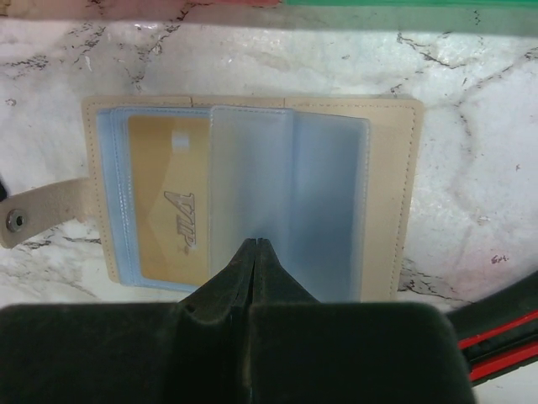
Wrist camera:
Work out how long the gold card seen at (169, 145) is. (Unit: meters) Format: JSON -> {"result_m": 0.086}
